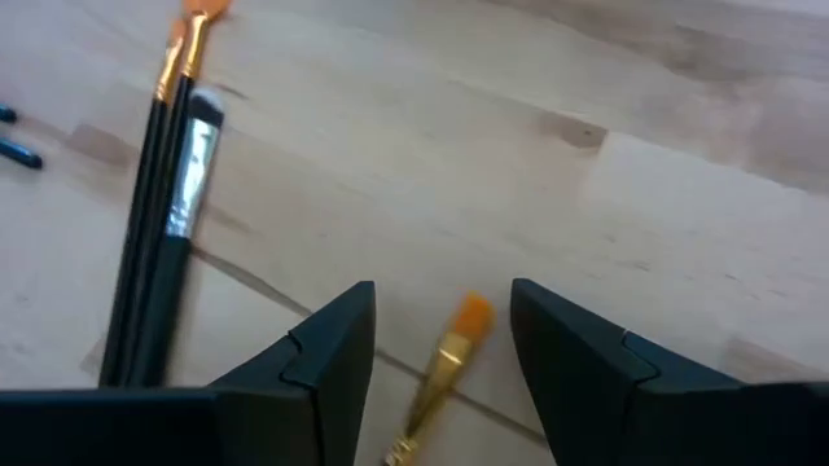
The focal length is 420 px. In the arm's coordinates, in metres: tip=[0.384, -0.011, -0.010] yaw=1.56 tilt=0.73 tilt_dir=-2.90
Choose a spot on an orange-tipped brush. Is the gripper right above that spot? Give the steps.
Orange-tipped brush: pixel (470, 329)
Where the gripper would land: (454, 303)
Error right in the picture ~ 0.004 m
Error up in the picture ~ -0.007 m
Picture right, in the arm's axes = (cos(yaw), sin(yaw)) = (cos(1.56), sin(1.56)) = (0.011, 1.000)
Picture up, in the arm's axes = (-sin(yaw), cos(yaw)) = (-1.000, 0.011)
Move = error right * picture right + error up * picture up = 0.004 * (0.011, 1.000) + (-0.007) * (-1.000, 0.011) = (0.007, 0.004) m
Goal = tip + move = (0.384, -0.011) + (0.007, 0.004) = (0.391, -0.007) m
Distance to move = sqrt(0.007**2 + 0.004**2) = 0.008 m
Lined up (within 0.02 m)? 0.008 < 0.02, so yes
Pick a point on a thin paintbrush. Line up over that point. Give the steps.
Thin paintbrush: pixel (153, 137)
Where the gripper would land: (454, 303)
Error right in the picture ~ -0.102 m
Error up in the picture ~ 0.060 m
Picture right, in the arm's axes = (cos(yaw), sin(yaw)) = (cos(1.56), sin(1.56)) = (0.011, 1.000)
Picture up, in the arm's axes = (-sin(yaw), cos(yaw)) = (-1.000, 0.011)
Move = error right * picture right + error up * picture up = -0.102 * (0.011, 1.000) + 0.060 * (-1.000, 0.011) = (-0.061, -0.101) m
Goal = tip + move = (0.384, -0.011) + (-0.061, -0.101) = (0.323, -0.112) m
Distance to move = sqrt((-0.061)**2 + (-0.101)**2) = 0.118 m
Lined up before the move (within 0.02 m)? 0.118 >= 0.02, so no
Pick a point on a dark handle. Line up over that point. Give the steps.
Dark handle: pixel (157, 330)
Where the gripper would land: (454, 303)
Error right in the picture ~ -0.085 m
Error up in the picture ~ -0.006 m
Picture right, in the arm's axes = (cos(yaw), sin(yaw)) = (cos(1.56), sin(1.56)) = (0.011, 1.000)
Picture up, in the arm's axes = (-sin(yaw), cos(yaw)) = (-1.000, 0.011)
Move = error right * picture right + error up * picture up = -0.085 * (0.011, 1.000) + (-0.006) * (-1.000, 0.011) = (0.005, -0.085) m
Goal = tip + move = (0.384, -0.011) + (0.005, -0.085) = (0.389, -0.096) m
Distance to move = sqrt(0.005**2 + (-0.085)**2) = 0.085 m
Lined up before the move (within 0.02 m)? 0.085 >= 0.02, so no
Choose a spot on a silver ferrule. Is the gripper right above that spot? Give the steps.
Silver ferrule: pixel (202, 133)
Where the gripper would land: (454, 303)
Error right in the picture ~ -0.083 m
Error up in the picture ~ 0.059 m
Picture right, in the arm's axes = (cos(yaw), sin(yaw)) = (cos(1.56), sin(1.56)) = (0.011, 1.000)
Picture up, in the arm's axes = (-sin(yaw), cos(yaw)) = (-1.000, 0.011)
Move = error right * picture right + error up * picture up = -0.083 * (0.011, 1.000) + 0.059 * (-1.000, 0.011) = (-0.060, -0.082) m
Goal = tip + move = (0.384, -0.011) + (-0.060, -0.082) = (0.324, -0.093) m
Distance to move = sqrt((-0.060)**2 + (-0.082)**2) = 0.102 m
Lined up (within 0.02 m)? 0.102 >= 0.02, so no
